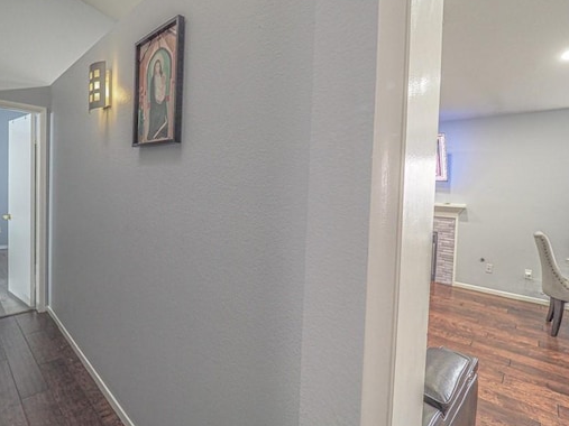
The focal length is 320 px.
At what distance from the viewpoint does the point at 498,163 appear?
184 inches

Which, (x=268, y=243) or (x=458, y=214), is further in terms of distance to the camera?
(x=458, y=214)

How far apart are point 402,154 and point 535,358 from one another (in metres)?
3.21

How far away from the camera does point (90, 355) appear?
7.17ft

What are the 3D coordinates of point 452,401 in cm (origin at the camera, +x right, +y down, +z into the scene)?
(58, 66, 119)

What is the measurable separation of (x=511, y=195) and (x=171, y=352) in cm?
484

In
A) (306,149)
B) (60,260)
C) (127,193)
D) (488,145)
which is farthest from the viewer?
(488,145)

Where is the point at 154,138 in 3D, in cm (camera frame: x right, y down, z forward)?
(-59, -34, 143)

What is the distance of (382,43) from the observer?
0.62 meters

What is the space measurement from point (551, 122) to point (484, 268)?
6.81 ft

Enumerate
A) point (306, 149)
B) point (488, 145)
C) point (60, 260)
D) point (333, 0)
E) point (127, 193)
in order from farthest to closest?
point (488, 145), point (60, 260), point (127, 193), point (306, 149), point (333, 0)

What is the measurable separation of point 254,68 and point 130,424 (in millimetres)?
1865

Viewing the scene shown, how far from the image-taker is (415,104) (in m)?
0.72

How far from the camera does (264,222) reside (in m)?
0.99

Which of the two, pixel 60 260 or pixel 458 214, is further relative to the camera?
pixel 458 214

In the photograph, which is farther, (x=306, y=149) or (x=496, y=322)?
(x=496, y=322)

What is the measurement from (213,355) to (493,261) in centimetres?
477

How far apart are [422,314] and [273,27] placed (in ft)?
2.99

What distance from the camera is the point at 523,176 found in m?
4.49

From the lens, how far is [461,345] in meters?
3.10

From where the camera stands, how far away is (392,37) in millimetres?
635

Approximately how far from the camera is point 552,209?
14.1 ft

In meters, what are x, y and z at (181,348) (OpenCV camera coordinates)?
(-0.43, 0.56, 1.35)
